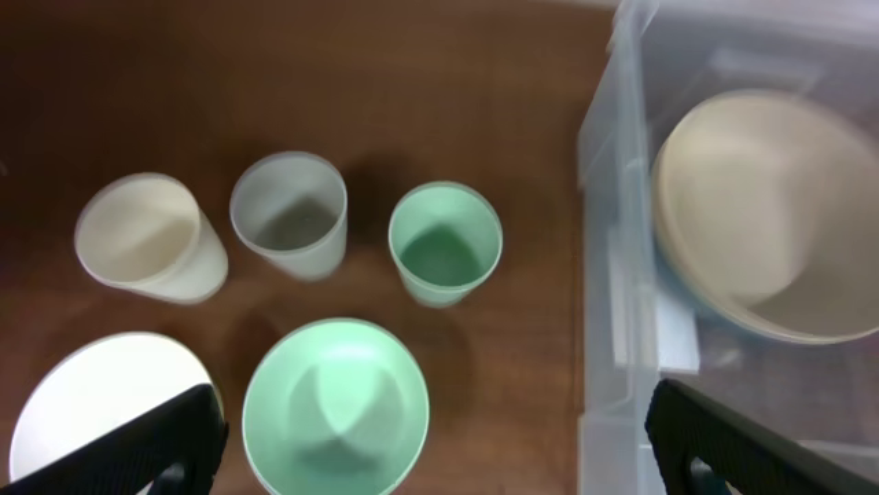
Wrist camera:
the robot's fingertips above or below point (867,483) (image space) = above
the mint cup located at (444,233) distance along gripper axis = 10.6 in
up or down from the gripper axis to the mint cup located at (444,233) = down
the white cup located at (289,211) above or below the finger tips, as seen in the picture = above
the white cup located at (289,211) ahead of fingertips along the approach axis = 10.5 in
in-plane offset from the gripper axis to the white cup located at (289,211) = 4.9 in to the left, then 2.3 in down
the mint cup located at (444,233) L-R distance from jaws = 0.1 in to the right
